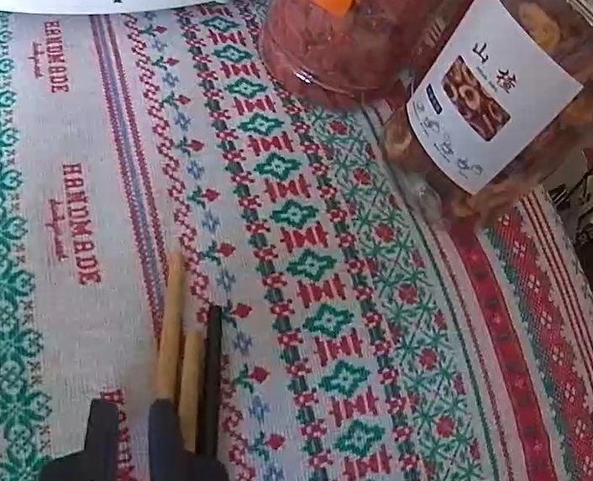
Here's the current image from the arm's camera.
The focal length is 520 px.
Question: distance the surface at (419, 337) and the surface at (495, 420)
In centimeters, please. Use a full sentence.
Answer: A straight line from the surface at (419, 337) to the surface at (495, 420) would be 4.1 centimeters long.

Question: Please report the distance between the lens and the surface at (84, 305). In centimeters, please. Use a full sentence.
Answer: The range from the camera to the surface at (84, 305) is 13.1 centimeters.

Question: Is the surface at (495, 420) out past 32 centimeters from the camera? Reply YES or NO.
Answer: NO

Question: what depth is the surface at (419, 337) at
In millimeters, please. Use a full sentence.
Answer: Looking through the camera, the surface at (419, 337) is about 163 millimeters away.

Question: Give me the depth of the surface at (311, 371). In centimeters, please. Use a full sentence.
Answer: Measured from the camera, the surface at (311, 371) is 14.5 centimeters away.

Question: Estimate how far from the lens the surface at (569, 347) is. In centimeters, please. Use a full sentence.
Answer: In this image, the depth of the surface at (569, 347) is roughly 18.6 centimeters.

